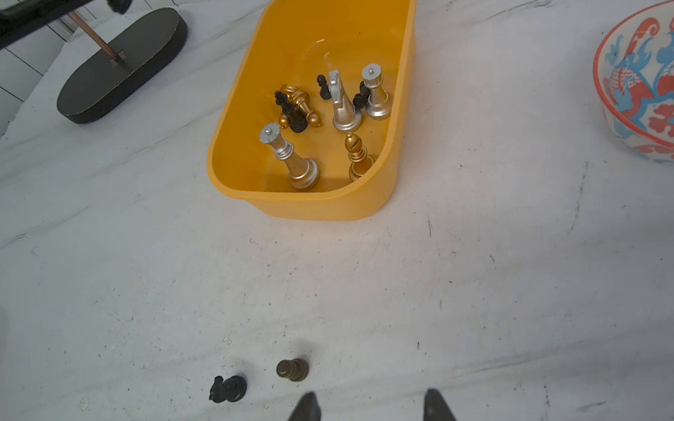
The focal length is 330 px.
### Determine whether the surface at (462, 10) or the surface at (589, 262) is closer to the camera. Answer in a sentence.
The surface at (589, 262) is closer to the camera.

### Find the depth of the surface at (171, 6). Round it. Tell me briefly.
Depth: 62 centimeters.

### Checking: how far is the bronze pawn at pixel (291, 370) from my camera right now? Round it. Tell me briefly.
24 centimeters.

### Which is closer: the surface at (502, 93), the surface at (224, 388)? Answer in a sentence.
The surface at (224, 388) is the nearer one.

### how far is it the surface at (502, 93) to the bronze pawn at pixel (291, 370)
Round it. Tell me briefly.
Close to 28 centimeters.

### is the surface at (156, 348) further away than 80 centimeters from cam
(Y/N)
N.

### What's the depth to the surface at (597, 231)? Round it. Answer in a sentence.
It's about 22 centimeters away.

